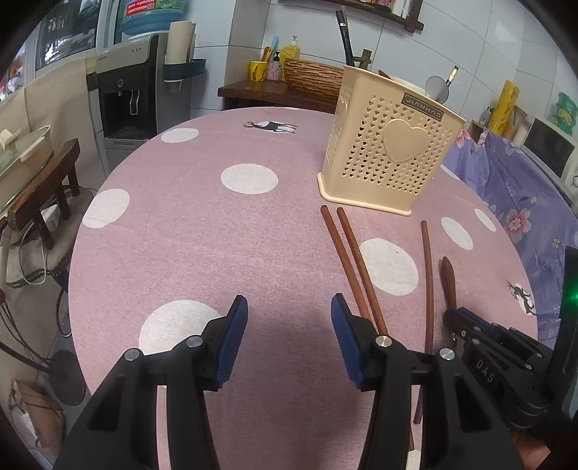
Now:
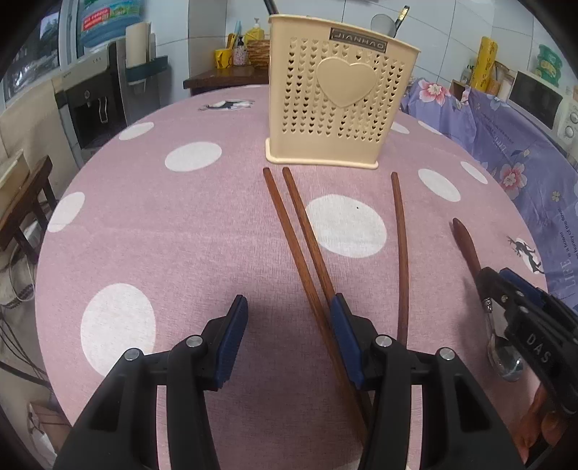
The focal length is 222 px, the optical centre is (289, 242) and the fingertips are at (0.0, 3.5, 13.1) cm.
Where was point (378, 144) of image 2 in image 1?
[416, 196]
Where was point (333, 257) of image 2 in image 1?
[381, 294]
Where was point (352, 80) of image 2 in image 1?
[409, 141]
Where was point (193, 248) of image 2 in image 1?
[266, 275]
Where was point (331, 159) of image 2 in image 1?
[376, 204]
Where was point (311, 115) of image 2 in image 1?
[369, 165]
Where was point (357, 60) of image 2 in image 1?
[418, 124]
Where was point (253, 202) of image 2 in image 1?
[315, 237]
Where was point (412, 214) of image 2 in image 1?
[436, 260]
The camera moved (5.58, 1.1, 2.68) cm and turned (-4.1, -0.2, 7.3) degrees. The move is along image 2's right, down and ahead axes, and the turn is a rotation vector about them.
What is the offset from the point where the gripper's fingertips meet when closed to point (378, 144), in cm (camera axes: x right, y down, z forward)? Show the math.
In image 1: (416, 196)
Lens distortion: too large to triangulate
Estimated depth ≈ 21.8 cm
Right of the camera ≈ 10.0 cm
Down from the camera ≈ -11.0 cm
From the fingertips = (right, down, depth) - fingertips = (10.0, -11.0, 21.8) - (0.0, 3.5, 13.1) = (10.0, -14.5, 8.7) cm
Would closing now pinch that exact spot? no
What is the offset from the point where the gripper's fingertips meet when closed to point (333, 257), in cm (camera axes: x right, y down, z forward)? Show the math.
In image 1: (381, 294)
Lens distortion: too large to triangulate
Estimated depth ≈ 15.9 cm
Right of the camera = (x - centre x) × depth / focal length = (333 - 289) × 15.9 / 222 = 3.2 cm
Down from the camera = (y - centre y) × depth / focal length = (257 - 242) × 15.9 / 222 = 1.1 cm
From the fingertips = (right, down, depth) - fingertips = (3.2, 1.1, 15.9) - (0.0, 3.5, 13.1) = (3.2, -2.4, 2.8) cm
Would closing now pinch that exact spot? no
